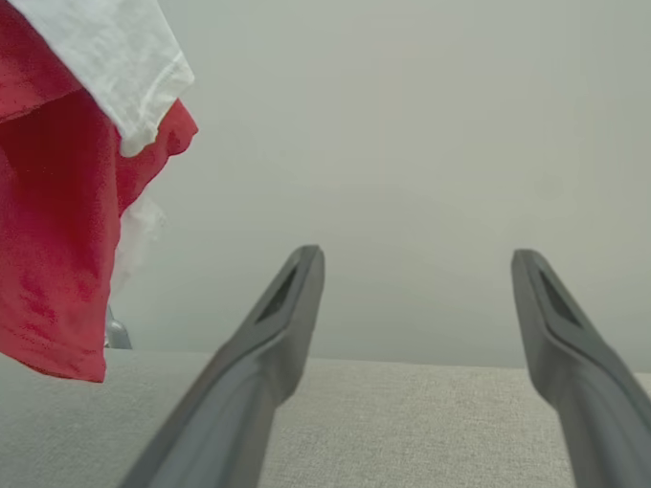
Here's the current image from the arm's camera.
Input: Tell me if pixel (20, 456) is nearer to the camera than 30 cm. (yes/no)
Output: No.
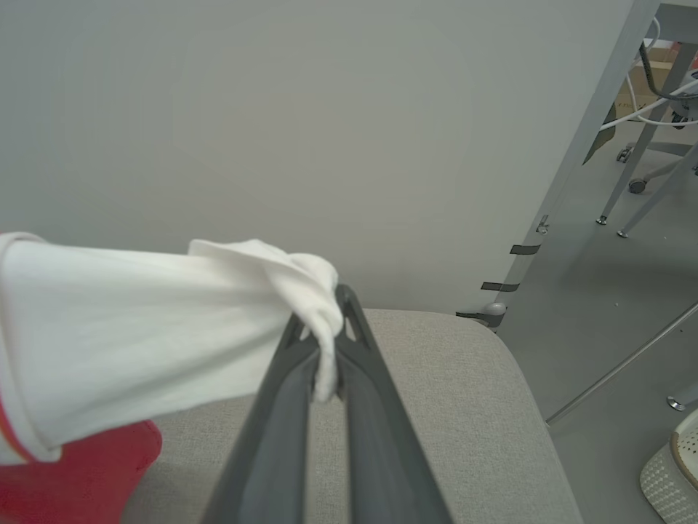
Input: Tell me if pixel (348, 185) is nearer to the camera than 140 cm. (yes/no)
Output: Yes.
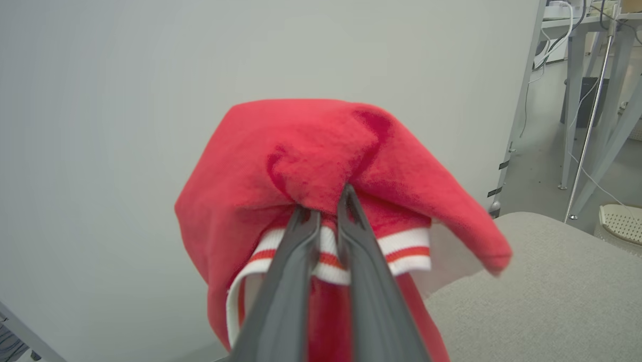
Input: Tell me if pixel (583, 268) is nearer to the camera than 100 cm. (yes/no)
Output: Yes.
